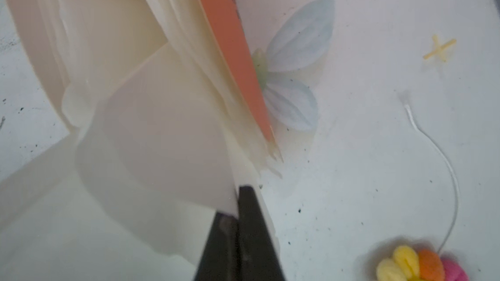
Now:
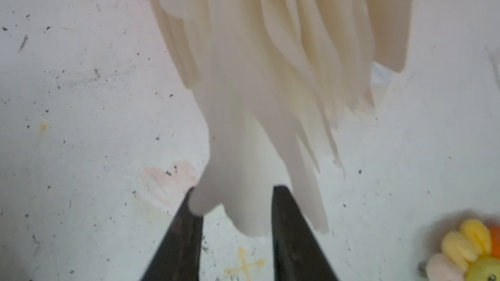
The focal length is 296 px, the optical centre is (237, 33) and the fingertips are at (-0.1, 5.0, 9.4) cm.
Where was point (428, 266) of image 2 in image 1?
out of view
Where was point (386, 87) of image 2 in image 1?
[313, 132]
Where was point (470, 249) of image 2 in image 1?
[399, 274]
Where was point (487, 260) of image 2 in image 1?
out of view
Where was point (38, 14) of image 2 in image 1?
[12, 97]
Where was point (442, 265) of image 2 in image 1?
out of view
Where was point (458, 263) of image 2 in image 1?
out of view
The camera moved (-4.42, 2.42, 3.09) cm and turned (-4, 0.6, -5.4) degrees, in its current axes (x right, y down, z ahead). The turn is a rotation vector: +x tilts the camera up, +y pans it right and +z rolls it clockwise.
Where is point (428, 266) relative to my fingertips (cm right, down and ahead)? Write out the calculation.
Match in image 1: out of view, so can't triangulate
Depth ≈ 16.9 cm
Right of the camera ≈ 11.0 cm
Down from the camera ≈ 12.4 cm
From the fingertips = (right, down, depth) − fingertips = (11.0, 12.4, 16.9) − (-0.1, 5.0, 9.4) = (11.1, 7.4, 7.5) cm
If I closed now, would that point be between the fingertips? no
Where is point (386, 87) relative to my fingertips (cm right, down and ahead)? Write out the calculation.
Match in image 1: (313, 132)
Lens distortion: small
Corrected for the turn = (313, 132) rotated by (4, -0.6, 5.4) degrees = (300, 116)
Shift in x = 300 − 386 = -86 px
Pixels from centre = 300 − 237 = 63 px
Depth = (focal length × move right − pixels from centre × move ahead) / shift = (296 × (-4.42) − 63 × 3.09) / (-86) = (-1308.32 − 194.67) / (-86) = -1502.99 / (-86) = 17.5 cm
Right of the camera ≈ 8.9 cm
Down from the camera ≈ 2.9 cm
From the fingertips = (right, down, depth) − fingertips = (8.9, 2.9, 17.5) − (-0.1, 5.0, 9.4) = (9.0, -2.1, 8.1) cm
If I closed now, would that point be between the fingertips? no
